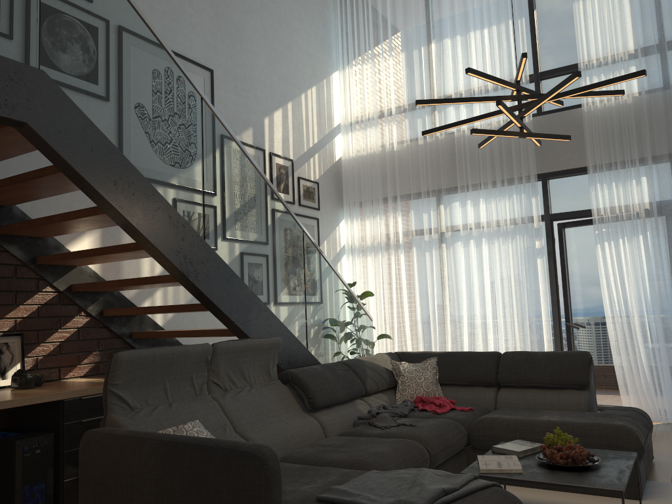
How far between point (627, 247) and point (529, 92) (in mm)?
3043

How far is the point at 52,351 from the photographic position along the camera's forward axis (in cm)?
384

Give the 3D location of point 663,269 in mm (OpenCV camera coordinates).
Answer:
(2982, 158, 5294)

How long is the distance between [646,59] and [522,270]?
2.30 meters

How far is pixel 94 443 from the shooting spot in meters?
2.51

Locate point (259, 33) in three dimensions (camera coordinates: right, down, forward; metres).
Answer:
(-0.80, -2.30, 6.10)

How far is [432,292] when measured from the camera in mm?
6443

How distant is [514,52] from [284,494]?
538 centimetres

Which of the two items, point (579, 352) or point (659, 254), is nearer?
point (579, 352)

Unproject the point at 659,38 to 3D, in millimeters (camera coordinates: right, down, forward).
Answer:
(3068, -2028, 5525)

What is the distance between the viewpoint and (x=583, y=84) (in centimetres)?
578

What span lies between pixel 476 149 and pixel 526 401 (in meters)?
3.08

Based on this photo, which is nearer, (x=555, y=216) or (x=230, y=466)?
(x=230, y=466)

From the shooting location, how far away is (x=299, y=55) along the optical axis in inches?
265

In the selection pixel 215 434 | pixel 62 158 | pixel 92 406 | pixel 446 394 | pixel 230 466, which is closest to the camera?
pixel 230 466

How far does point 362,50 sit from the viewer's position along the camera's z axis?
7.16 m

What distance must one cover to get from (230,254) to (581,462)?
227 centimetres

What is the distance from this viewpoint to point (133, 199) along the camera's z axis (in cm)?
301

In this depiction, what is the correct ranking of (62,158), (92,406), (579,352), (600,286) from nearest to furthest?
1. (62,158)
2. (92,406)
3. (579,352)
4. (600,286)

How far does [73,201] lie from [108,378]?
1.85 m

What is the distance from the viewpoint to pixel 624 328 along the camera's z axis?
532cm

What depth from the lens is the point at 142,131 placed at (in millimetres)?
3159

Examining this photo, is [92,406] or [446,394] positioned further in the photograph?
[446,394]
